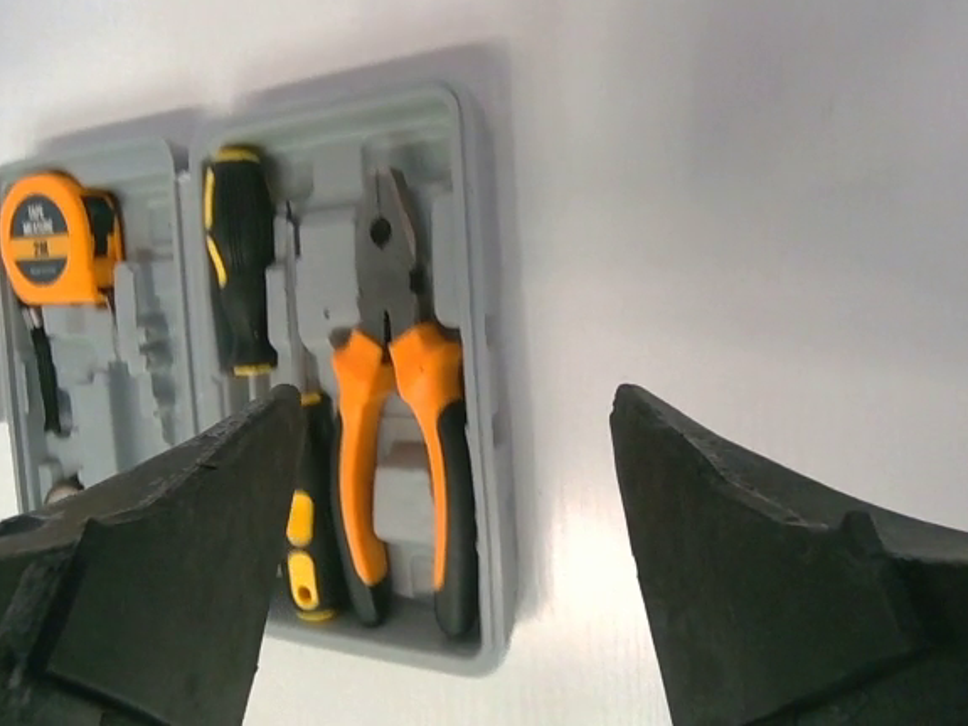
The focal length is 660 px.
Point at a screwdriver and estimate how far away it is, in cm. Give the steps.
Location: (239, 211)
Edges: (237, 147), (242, 376)
Apparent size = √((242 − 237)² + (376 − 147)²) = 229 px
Physical size ≈ 8.7 cm
Distance = focal length × physical size / apparent size = 660 × 8.7 / 229 = 25.1 cm
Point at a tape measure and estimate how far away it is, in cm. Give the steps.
Location: (59, 228)
Edges: (58, 173), (62, 303)
Apparent size = √((62 − 58)² + (303 − 173)²) = 130 px
Physical size ≈ 5.7 cm
Distance = focal length × physical size / apparent size = 660 × 5.7 / 130 = 28.9 cm
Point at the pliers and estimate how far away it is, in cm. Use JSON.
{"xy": [399, 351], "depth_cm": 22.1}
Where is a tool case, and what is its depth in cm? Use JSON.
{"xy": [145, 381], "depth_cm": 28.5}
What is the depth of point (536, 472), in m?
0.229
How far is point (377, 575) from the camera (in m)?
0.236
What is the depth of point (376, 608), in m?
0.235
